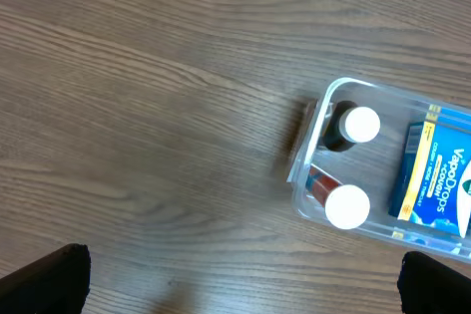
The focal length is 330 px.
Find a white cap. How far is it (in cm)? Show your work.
Position in the image: (347, 205)
Edges: (324, 206), (369, 206)
Size in pixels = 369 - 324 = 45 px
True size ~ 3.4 cm
Distance from the camera = focal length * true size / size in pixels = 330 * 3.4 / 45 = 24.9 cm
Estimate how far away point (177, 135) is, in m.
0.376
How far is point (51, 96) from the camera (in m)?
0.367
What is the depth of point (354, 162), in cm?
38.7
